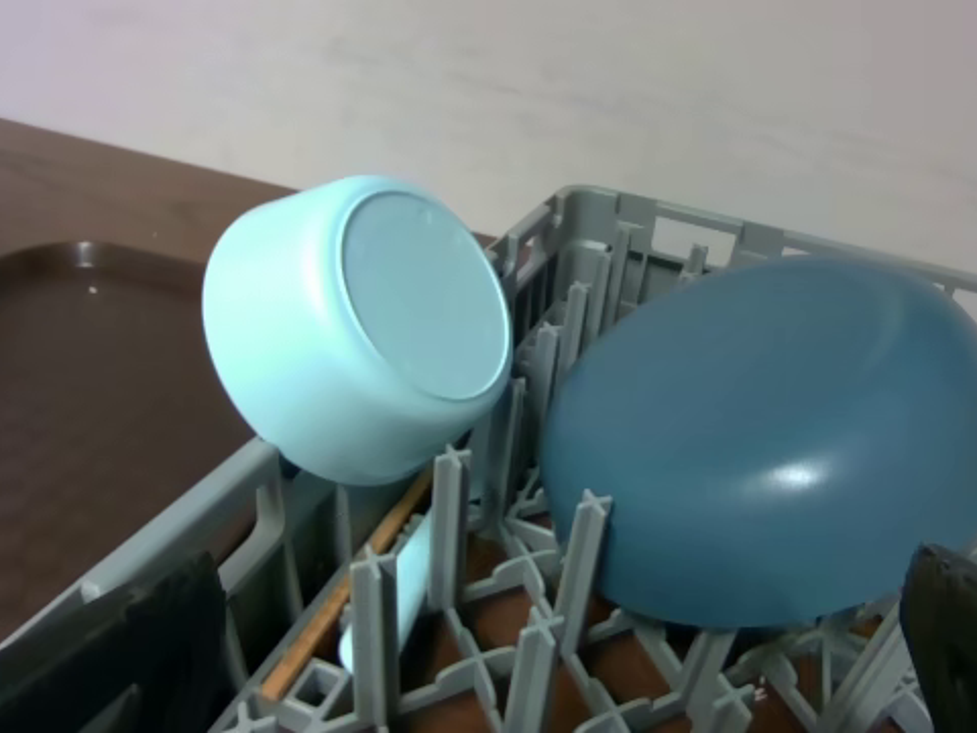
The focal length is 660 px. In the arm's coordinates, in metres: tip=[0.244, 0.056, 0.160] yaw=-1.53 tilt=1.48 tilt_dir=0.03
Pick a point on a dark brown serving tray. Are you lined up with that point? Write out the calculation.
Dark brown serving tray: at (80, 420)
Going straight down, the gripper lands: below the picture
Error right in the picture ~ -0.244 m
Error up in the picture ~ 0.220 m
Picture right, in the arm's axes = (cos(yaw), sin(yaw)) = (cos(-1.53), sin(-1.53)) = (0.041, -0.999)
Picture up, in the arm's axes = (-sin(yaw), cos(yaw)) = (0.999, 0.041)
Move = error right * picture right + error up * picture up = -0.244 * (0.041, -0.999) + 0.220 * (0.999, 0.041) = (0.210, 0.253) m
Target = tip + move = (0.244, 0.056) + (0.210, 0.253) = (0.454, 0.309) m
Distance to move = sqrt(0.210**2 + 0.253**2) = 0.329 m
Lined up (within 0.02 m)? 0.329 >= 0.02, so no
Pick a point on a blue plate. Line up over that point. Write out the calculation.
Blue plate: at (786, 414)
Going straight down, the gripper lands: below the picture
Error right in the picture ~ 0.079 m
Error up in the picture ~ 0.121 m
Picture right, in the arm's axes = (cos(yaw), sin(yaw)) = (cos(-1.53), sin(-1.53)) = (0.041, -0.999)
Picture up, in the arm's axes = (-sin(yaw), cos(yaw)) = (0.999, 0.041)
Move = error right * picture right + error up * picture up = 0.079 * (0.041, -0.999) + 0.121 * (0.999, 0.041) = (0.124, -0.074) m
Target = tip + move = (0.244, 0.056) + (0.124, -0.074) = (0.368, -0.018) m
Distance to move = sqrt(0.124**2 + (-0.074)**2) = 0.144 m
Lined up before moving (within 0.02 m)? 0.144 >= 0.02, so no
